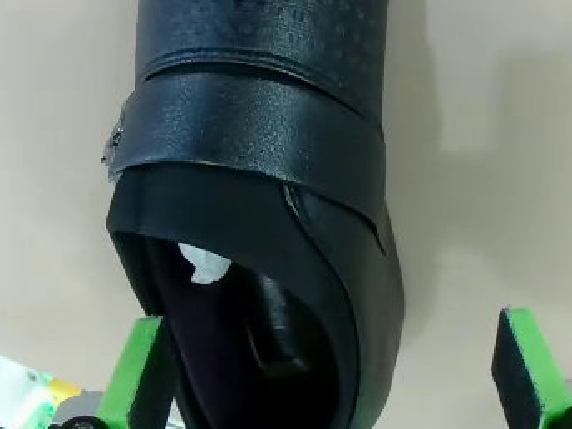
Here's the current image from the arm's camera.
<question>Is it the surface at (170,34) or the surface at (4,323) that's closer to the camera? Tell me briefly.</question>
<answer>Going with the surface at (170,34).</answer>
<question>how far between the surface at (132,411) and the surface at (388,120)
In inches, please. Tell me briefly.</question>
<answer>Approximately 5.5 in.</answer>
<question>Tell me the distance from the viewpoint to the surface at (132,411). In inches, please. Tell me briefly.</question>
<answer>4.4 in from the camera.</answer>
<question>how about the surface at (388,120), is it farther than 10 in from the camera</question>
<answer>No.</answer>
